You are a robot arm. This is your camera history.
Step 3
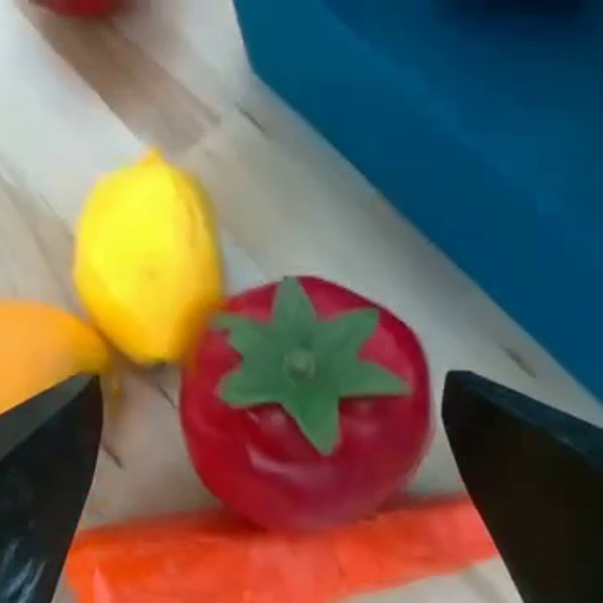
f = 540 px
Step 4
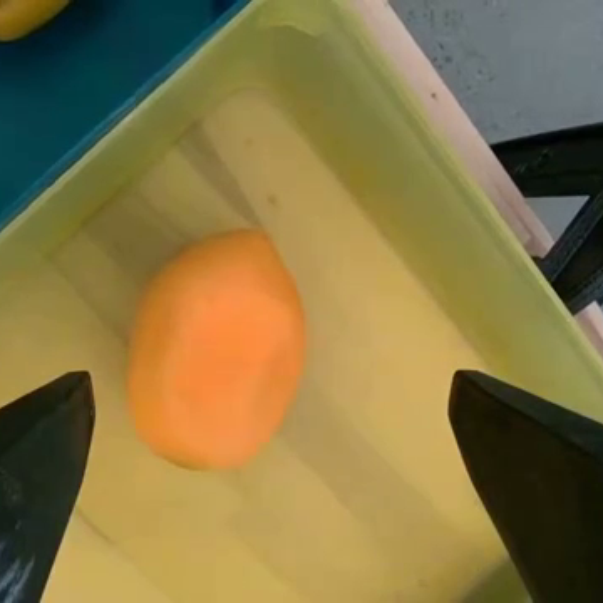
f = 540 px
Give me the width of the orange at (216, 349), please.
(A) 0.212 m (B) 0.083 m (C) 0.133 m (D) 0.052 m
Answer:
D
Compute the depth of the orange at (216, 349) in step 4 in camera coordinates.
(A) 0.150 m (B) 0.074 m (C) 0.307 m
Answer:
A
